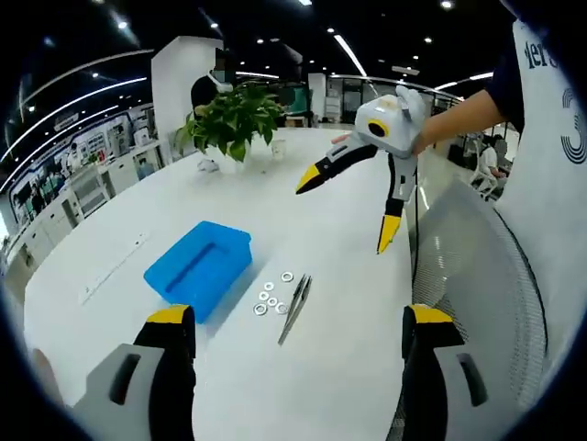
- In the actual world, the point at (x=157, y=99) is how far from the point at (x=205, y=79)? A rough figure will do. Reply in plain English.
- Straight-line distance, the point at (x=157, y=99) to the point at (x=205, y=79): 84 inches.
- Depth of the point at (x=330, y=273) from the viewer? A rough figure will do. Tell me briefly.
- The depth at the point at (x=330, y=273) is 12 inches.
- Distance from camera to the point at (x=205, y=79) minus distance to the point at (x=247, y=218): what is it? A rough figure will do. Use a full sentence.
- Compared with the point at (x=247, y=218), the point at (x=205, y=79) is farther from the lens by 24 inches.
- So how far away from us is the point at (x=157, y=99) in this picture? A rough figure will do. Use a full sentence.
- The photo places the point at (x=157, y=99) at a depth of 82 inches.
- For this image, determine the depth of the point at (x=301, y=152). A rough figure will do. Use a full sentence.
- The camera sees the point at (x=301, y=152) at a depth of 35 inches.
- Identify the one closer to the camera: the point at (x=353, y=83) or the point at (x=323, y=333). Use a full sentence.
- Of the point at (x=353, y=83) and the point at (x=323, y=333), nearest the camera position is the point at (x=323, y=333).
